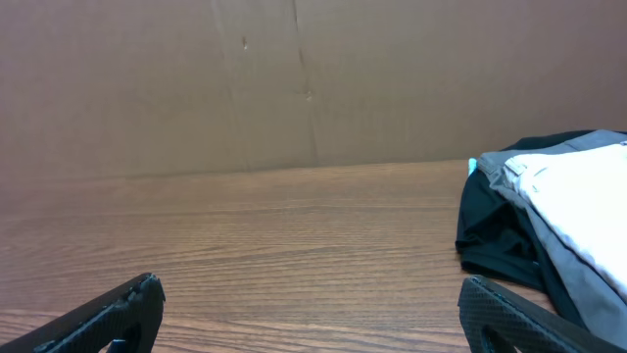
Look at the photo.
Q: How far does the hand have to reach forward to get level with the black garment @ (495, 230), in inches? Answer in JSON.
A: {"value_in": 9.1}
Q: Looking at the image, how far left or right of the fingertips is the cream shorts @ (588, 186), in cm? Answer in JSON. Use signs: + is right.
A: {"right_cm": 29.7}
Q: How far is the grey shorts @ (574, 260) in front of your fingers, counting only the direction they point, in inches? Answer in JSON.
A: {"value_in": 6.1}
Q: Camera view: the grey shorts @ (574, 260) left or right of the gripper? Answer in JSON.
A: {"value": "right"}
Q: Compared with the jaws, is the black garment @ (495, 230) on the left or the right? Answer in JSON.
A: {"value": "right"}
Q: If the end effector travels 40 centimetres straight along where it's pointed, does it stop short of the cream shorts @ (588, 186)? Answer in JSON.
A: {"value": false}
